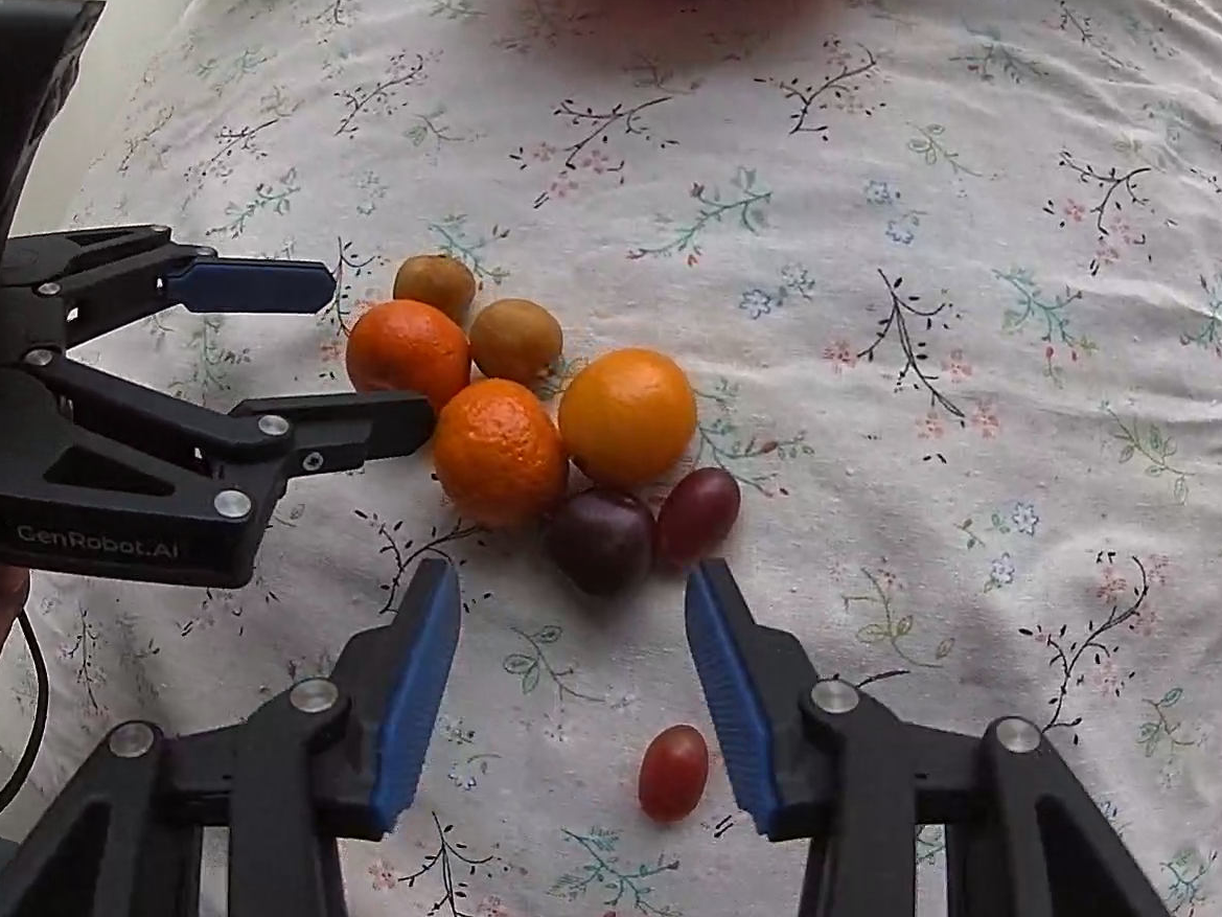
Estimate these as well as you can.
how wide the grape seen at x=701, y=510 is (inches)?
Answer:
0.7 inches
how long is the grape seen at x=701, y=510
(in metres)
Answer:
0.028 metres
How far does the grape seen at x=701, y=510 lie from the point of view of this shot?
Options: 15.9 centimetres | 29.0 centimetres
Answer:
15.9 centimetres
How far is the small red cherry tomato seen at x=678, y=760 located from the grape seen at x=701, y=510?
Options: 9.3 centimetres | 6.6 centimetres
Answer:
6.6 centimetres
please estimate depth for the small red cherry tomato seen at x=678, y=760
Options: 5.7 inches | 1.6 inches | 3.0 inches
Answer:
5.7 inches
